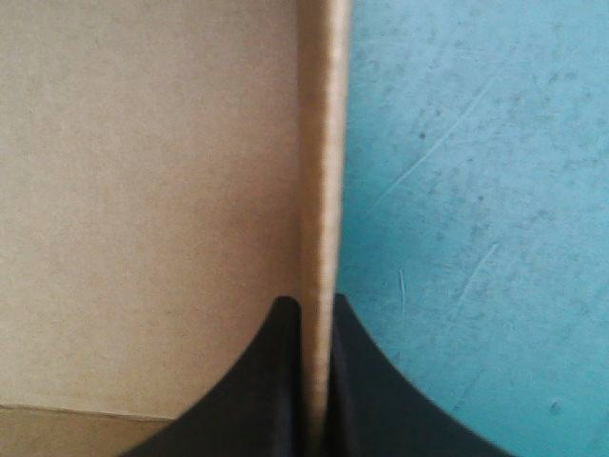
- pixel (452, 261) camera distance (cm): 17.6
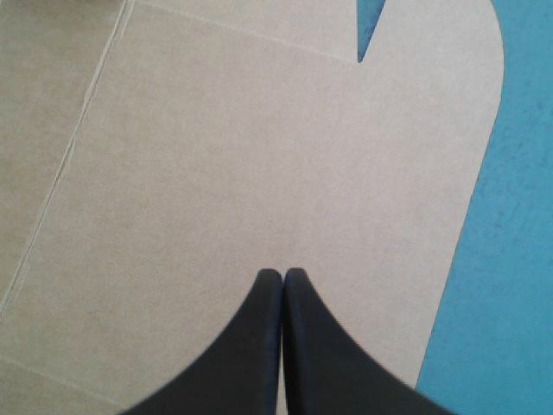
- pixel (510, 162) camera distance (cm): 30.2
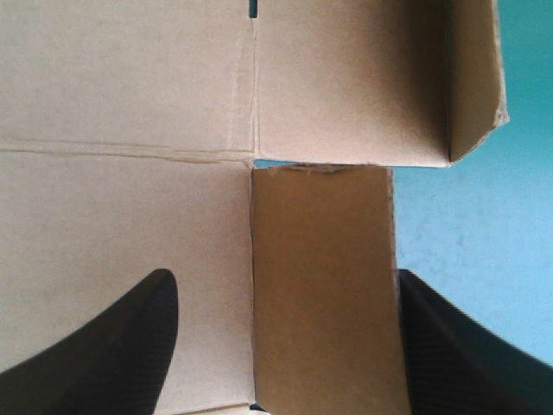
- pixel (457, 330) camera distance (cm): 8.6
